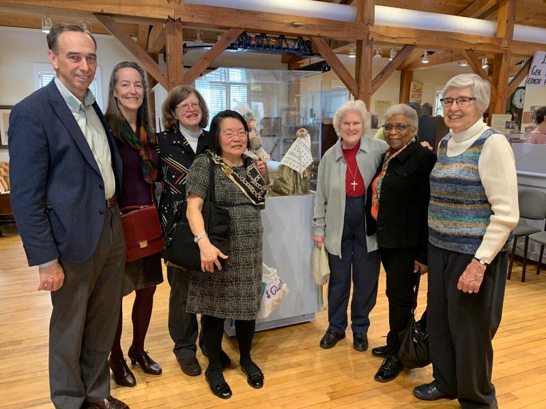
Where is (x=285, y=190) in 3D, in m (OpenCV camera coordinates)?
(0.08, -0.09, 2.58)

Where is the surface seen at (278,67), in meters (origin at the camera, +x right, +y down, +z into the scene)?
(0.12, -2.85, 8.22)

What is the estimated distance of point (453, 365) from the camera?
187cm

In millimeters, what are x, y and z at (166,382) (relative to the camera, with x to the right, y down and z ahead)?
(-583, 970, 2150)

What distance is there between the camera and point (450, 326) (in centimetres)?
177

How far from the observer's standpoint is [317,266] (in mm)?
2479

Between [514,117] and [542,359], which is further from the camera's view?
[514,117]

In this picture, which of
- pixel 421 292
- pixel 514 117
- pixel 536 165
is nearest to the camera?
pixel 421 292

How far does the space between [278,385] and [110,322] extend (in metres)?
0.94

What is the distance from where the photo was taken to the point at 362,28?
184 inches

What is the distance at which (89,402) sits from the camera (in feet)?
5.75

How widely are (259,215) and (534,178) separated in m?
3.54

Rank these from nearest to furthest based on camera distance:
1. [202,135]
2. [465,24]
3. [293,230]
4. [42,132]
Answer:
[42,132] → [202,135] → [293,230] → [465,24]

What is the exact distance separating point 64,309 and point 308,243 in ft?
4.93

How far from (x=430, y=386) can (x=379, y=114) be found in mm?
8094

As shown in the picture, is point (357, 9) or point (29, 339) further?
point (357, 9)

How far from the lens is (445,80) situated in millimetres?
10031

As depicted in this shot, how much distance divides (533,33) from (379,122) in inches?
134

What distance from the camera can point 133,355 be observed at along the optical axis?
2.25 m

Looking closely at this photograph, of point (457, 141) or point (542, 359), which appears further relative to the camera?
point (542, 359)

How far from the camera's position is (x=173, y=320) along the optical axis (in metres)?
2.21

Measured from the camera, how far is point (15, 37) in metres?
6.18

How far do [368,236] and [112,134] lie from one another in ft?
4.76
